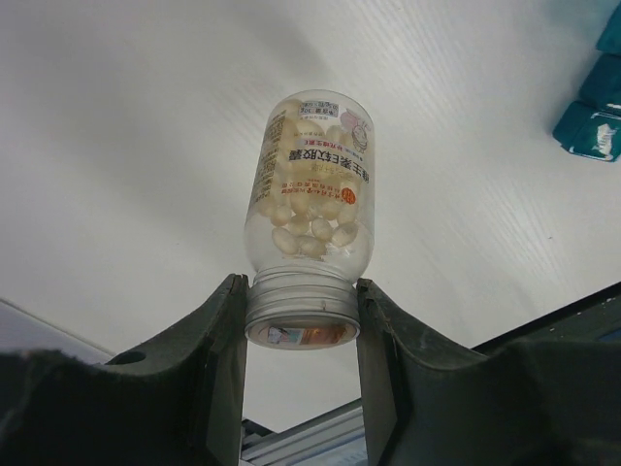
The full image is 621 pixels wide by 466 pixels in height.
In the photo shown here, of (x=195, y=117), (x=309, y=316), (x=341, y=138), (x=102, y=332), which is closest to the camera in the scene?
(x=309, y=316)

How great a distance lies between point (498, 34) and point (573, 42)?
47 mm

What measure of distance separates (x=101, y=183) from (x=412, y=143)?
8.56 inches

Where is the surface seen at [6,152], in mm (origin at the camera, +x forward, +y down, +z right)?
(248, -54, -201)

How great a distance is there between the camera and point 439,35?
0.708ft

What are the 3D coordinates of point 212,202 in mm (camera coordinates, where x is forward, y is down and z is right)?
(279, -24, -72)

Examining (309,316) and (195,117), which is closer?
(309,316)

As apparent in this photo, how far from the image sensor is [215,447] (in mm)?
88

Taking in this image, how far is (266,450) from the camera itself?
54.5cm

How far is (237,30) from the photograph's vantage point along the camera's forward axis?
0.210 meters

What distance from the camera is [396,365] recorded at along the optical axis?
80 millimetres

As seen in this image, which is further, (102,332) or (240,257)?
(102,332)

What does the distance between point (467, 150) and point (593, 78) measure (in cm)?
7.9

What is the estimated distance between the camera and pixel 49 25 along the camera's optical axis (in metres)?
0.204

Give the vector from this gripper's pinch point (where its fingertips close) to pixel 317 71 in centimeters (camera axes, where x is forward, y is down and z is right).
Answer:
(7.6, -11.5, 0.7)

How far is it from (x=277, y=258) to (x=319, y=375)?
33.7 cm

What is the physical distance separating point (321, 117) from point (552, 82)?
0.177m

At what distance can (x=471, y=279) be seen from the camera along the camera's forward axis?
344 millimetres

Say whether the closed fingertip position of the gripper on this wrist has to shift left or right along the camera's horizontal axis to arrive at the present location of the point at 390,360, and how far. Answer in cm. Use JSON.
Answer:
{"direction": "right", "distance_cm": 2.1}

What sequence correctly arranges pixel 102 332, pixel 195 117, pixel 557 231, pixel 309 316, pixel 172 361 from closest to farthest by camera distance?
pixel 172 361, pixel 309 316, pixel 195 117, pixel 557 231, pixel 102 332

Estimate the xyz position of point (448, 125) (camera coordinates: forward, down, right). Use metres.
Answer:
(0.251, -0.072, 0.091)

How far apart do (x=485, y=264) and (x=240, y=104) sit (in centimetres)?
24.4

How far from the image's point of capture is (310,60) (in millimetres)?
222

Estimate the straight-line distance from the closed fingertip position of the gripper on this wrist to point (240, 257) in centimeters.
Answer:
17.4

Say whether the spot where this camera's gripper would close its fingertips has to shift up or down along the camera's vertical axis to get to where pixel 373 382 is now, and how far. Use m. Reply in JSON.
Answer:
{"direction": "down", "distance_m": 0.023}

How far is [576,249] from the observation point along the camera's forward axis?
32.7cm

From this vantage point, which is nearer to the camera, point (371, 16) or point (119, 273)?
point (371, 16)
